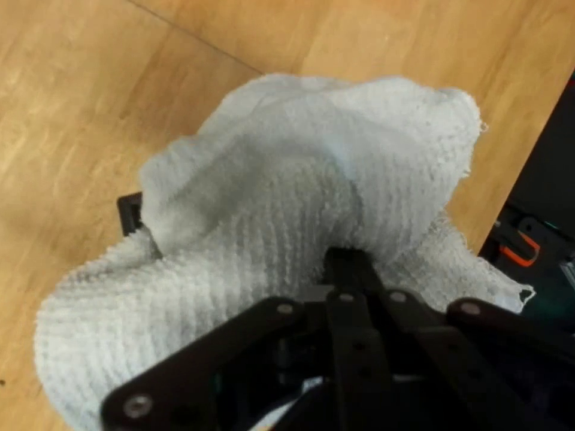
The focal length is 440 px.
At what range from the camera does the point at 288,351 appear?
0.391 ft

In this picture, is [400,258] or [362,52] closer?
[400,258]

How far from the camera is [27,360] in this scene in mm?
293

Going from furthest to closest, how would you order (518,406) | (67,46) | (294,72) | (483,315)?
(294,72) > (67,46) > (483,315) > (518,406)

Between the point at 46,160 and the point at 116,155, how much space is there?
0.147ft

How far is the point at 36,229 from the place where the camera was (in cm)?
28.7

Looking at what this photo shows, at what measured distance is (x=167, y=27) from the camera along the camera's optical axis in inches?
11.73

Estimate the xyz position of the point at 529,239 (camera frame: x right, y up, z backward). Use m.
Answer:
(0.257, -0.025, -0.480)

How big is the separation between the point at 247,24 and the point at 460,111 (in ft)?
0.647

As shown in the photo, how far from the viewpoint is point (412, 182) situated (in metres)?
0.158

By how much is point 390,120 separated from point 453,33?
23.5 centimetres

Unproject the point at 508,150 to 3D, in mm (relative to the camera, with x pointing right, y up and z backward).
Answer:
(181, 53, -370)

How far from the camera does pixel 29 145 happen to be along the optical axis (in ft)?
0.928

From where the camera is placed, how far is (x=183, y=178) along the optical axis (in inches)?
6.64

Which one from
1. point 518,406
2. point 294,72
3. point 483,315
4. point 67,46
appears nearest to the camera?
point 518,406

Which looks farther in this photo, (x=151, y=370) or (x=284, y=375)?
(x=284, y=375)

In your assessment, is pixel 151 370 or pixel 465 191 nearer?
pixel 151 370

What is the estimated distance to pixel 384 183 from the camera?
6.10 inches

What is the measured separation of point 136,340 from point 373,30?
11.45 inches

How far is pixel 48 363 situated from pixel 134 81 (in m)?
0.216

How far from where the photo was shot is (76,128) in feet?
0.948

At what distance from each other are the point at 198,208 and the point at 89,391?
0.229 ft

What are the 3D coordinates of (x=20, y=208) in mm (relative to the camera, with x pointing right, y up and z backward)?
(-177, 5, -284)
